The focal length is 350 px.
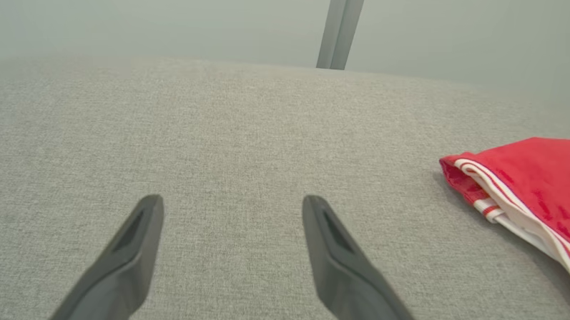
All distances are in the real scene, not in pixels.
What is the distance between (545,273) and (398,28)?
0.653 metres

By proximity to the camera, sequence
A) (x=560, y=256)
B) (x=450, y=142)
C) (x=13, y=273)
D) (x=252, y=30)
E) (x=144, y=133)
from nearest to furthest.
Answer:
(x=13, y=273)
(x=560, y=256)
(x=144, y=133)
(x=450, y=142)
(x=252, y=30)

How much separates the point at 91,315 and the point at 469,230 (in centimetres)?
25.7

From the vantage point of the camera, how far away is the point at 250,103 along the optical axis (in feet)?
1.160

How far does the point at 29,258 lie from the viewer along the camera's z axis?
17.6 centimetres

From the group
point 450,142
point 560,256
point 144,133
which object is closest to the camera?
point 560,256

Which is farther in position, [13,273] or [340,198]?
[340,198]

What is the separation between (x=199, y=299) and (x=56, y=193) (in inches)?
5.03

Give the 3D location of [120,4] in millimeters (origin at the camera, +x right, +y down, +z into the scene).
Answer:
(-313, -301, 651)

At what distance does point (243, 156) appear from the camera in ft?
0.921

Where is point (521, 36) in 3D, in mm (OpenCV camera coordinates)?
(495, -261, 844)

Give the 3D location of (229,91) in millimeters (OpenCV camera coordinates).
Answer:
(-59, -72, 373)

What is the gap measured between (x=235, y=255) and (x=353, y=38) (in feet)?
2.256

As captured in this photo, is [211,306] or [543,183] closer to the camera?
[211,306]

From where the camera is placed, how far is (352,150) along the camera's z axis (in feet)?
1.024

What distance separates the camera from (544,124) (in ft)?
1.367

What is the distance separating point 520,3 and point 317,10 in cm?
40.7

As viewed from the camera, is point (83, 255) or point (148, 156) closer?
point (83, 255)

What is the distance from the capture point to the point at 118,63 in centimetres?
39.5

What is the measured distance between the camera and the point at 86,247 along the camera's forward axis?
0.621 ft

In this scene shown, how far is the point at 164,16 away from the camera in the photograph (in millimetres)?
684

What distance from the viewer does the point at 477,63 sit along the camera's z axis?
2.864 feet

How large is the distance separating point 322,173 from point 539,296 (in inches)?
6.01
